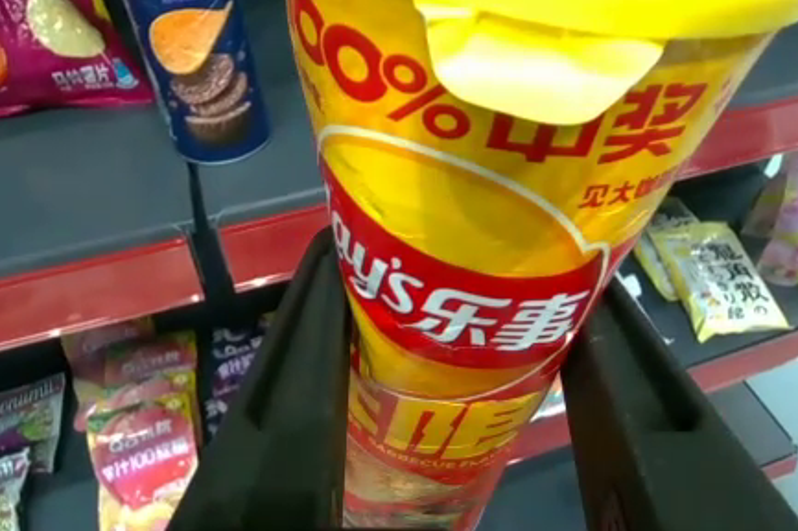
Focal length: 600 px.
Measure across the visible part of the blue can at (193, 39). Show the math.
Real size ≈ 5.8 cm
Opposite edges: (144, 51), (244, 27)
Size in pixels = √((244 - 144)² + (51 - 27)²) = 103 px
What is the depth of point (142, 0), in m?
0.318
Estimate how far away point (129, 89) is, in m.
0.441
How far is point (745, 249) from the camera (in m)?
0.871
